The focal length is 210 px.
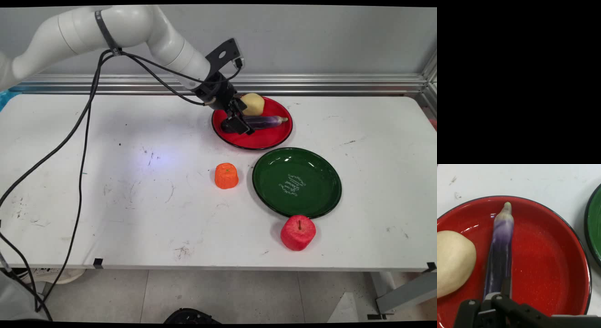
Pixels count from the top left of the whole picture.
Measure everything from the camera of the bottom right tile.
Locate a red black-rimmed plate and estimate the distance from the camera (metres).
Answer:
[549,267], 0.302 metres

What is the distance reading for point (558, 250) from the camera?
307 millimetres

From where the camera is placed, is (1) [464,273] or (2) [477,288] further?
(2) [477,288]

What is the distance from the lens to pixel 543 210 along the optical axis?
0.302 m

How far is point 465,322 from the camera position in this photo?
0.336 ft

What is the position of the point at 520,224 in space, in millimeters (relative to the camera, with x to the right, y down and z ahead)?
(2, -35, 329)

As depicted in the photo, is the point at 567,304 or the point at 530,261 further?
the point at 530,261

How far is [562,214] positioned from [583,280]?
12.3cm

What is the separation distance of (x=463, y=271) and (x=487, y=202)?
0.113 m

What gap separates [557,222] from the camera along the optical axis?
296mm

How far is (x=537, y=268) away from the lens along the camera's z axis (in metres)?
0.303

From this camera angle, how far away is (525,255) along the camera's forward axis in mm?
312

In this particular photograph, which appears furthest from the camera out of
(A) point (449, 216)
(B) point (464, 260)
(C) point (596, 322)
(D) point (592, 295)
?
(A) point (449, 216)

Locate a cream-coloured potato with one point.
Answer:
[442, 263]

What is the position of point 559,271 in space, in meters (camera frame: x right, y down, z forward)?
(0.058, 0.037, 0.298)

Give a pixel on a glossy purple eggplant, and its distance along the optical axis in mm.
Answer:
[499, 263], 277 mm

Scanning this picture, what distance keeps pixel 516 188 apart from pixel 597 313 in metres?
0.239

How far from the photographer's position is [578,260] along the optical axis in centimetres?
27.8

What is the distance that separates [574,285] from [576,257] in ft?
0.126

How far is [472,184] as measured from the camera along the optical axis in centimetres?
37.7
